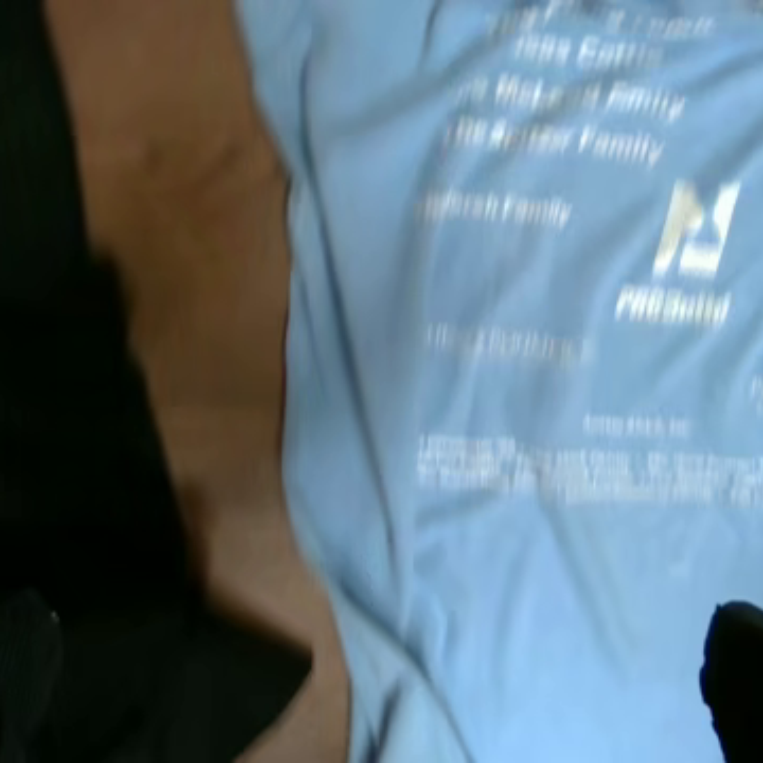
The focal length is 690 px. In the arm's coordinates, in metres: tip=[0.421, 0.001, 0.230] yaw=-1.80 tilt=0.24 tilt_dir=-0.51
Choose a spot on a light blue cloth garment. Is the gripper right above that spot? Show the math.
Light blue cloth garment: at (668, 399)
Spot straight below the gripper: (345, 344)
Gap right in the picture ≈ 0.159 m
Gap up in the picture ≈ -0.027 m
Picture right, in the arm's axes = (cos(yaw), sin(yaw)) = (cos(-1.80), sin(-1.80)) = (-0.227, -0.974)
Picture up, in the arm's axes = (-sin(yaw), cos(yaw)) = (0.974, -0.227)
Move = gap right × picture right + gap up × picture up = 0.159 × (-0.227, -0.974) + (-0.027) × (0.974, -0.227) = (-0.062, -0.149) m
Target = tip + move = (0.421, 0.001) + (-0.062, -0.149) = (0.359, -0.148) m
Distance to move = √((-0.062)² + (-0.149)²) = 0.161 m
Lined up (within 0.02 m)? 0.161 ≥ 0.02, so no
